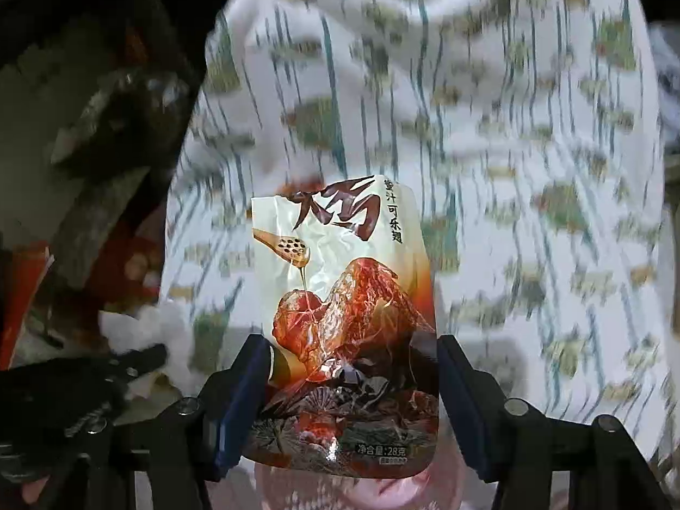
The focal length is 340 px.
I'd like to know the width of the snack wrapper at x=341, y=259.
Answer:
approx. 6.2 centimeters
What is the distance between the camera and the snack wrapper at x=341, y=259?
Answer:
approx. 12.2 centimeters
